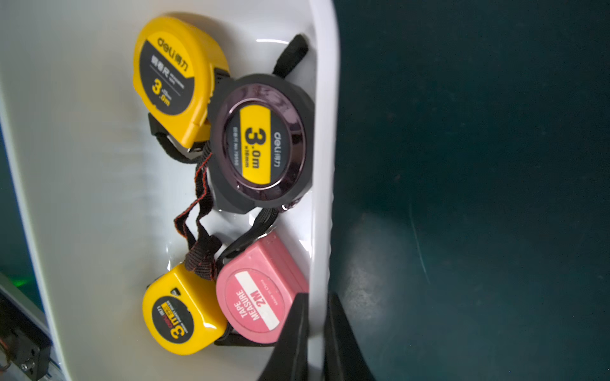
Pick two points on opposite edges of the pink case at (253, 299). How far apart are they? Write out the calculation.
True span ≈ 5.3 cm
Edge pixels: (227, 319), (298, 267)
Span in the image = √((298 − 227)² + (319 − 267)²) = 88 px
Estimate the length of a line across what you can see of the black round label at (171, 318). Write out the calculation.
True span ≈ 3.2 cm
Edge pixels: (159, 298), (185, 341)
Span in the image = √((185 − 159)² + (341 − 298)²) = 50 px
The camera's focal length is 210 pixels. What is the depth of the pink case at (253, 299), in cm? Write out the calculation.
Distance from the camera = focal length × true span ÷ span in the image = 210 × 5.3 ÷ 88 = 12.6 cm
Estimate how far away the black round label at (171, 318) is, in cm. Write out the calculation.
Distance from the camera = focal length × true span ÷ span in the image = 210 × 3.2 ÷ 50 = 13.4 cm
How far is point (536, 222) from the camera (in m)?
0.11
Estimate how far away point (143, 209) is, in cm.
15.6
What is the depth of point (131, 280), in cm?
15.2
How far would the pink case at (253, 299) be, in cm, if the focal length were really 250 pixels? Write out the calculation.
Distance from the camera = focal length × true span ÷ span in the image = 250 × 5.3 ÷ 88 = 15.1 cm
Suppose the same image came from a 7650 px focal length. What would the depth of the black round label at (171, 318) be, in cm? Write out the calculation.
Distance from the camera = focal length × true span ÷ span in the image = 7650 × 3.2 ÷ 50 = 489.6 cm
